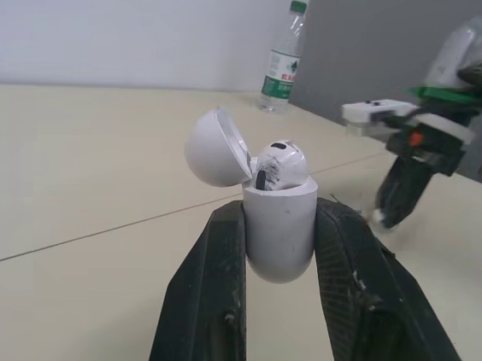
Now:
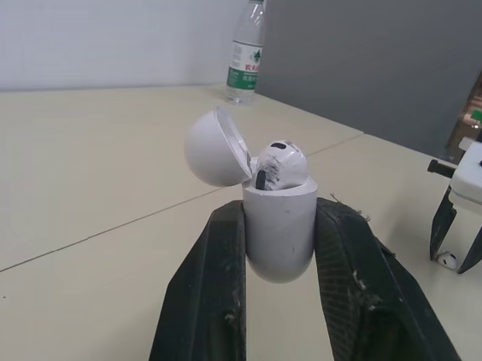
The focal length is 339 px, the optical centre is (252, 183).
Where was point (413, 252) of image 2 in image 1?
[441, 269]
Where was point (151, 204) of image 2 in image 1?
[184, 198]
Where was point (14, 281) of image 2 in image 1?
[56, 255]
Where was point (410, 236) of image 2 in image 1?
[439, 254]
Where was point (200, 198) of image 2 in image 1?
[231, 197]
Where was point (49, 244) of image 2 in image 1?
[88, 226]
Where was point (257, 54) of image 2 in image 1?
[294, 64]
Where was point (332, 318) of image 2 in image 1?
on the gripper
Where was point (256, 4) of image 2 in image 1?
[297, 16]
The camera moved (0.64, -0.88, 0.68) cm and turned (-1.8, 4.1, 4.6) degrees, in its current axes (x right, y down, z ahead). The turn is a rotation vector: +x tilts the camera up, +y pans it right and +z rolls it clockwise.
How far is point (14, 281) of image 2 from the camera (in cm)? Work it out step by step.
In image 1: (56, 255)
Lens distortion: small
Corrected for the turn = (56, 255) rotated by (1.8, -4.1, -4.6) degrees = (30, 264)
Parallax in y = 264 − 281 = -17 px
Pixels from centre = 264 − 183 = 81 px
Depth = (focal length × move down − pixels from centre × move ahead) ÷ parallax = (339 × (-0.88) − 81 × 0.68) ÷ (-17) = (-298.32 − 55.08) ÷ (-17) = -353.4 ÷ (-17) = 20.8 cm
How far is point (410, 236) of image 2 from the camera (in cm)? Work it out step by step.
In image 1: (439, 254)
Lens distortion: small
Corrected for the turn = (439, 254) rotated by (1.8, -4.1, -4.6) degrees = (412, 227)
Parallax in y = 227 − 236 = -9 px, too small to triangulate
Estimated depth ≈ 34.3 cm
